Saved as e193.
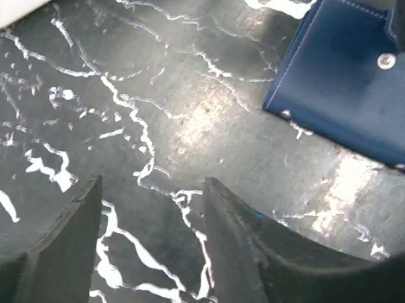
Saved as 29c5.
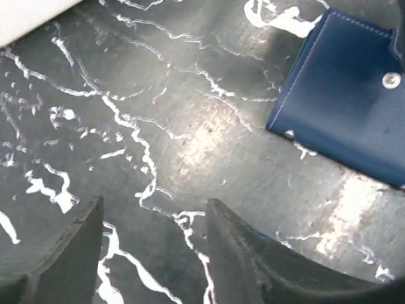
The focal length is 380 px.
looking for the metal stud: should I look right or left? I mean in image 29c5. right
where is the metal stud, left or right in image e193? right
